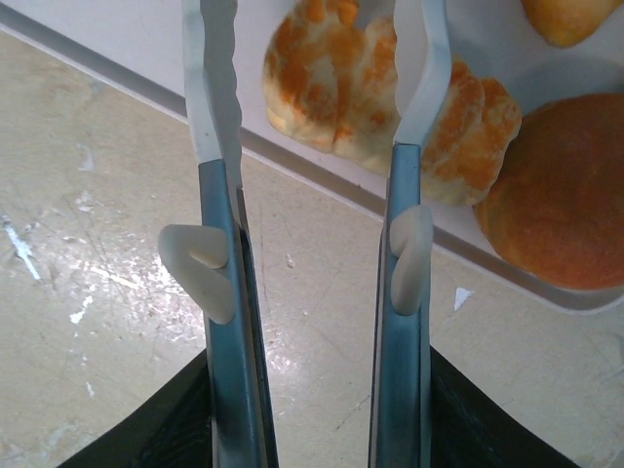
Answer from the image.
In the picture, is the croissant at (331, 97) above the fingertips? yes
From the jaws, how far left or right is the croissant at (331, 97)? 0.2 inches to the right
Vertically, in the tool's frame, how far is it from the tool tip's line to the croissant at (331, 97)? 2.0 inches up
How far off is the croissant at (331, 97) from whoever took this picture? 5.9 inches
